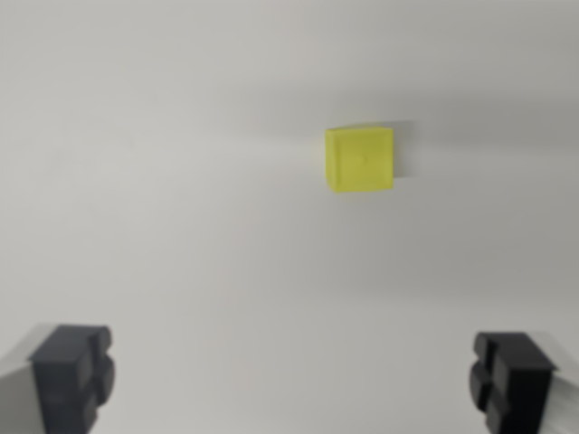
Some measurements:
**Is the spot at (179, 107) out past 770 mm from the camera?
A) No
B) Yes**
A)

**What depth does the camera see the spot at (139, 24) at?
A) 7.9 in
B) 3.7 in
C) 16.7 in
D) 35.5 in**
C)

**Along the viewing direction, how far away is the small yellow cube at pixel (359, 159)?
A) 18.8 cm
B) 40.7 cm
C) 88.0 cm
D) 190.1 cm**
B)

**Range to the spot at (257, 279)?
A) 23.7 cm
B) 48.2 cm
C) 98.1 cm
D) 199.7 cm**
B)

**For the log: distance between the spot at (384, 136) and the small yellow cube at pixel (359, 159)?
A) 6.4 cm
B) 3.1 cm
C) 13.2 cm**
B)

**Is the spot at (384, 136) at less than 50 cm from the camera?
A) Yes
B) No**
A)

